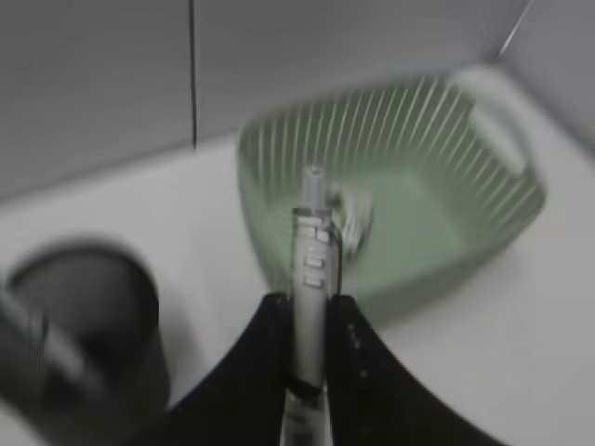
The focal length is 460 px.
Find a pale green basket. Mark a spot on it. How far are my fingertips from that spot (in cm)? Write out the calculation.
Where the fingertips would meet: at (305, 326), depth ≈ 12.0 cm
Pale green basket: at (402, 141), depth ≈ 43.9 cm
Forward = object depth − fingertip depth = 43.9 − 12.0 = 31.9 cm
Right of the fingertips ≈ 9.8 cm
Down from the fingertips ≈ -9.4 cm
Total distance = √(forward² + right² + down²) = √(31.9² + 9.8² + (-9.4)²) = 34.7 cm
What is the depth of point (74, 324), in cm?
23.8
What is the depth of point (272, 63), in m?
0.419
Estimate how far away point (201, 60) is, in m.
0.376
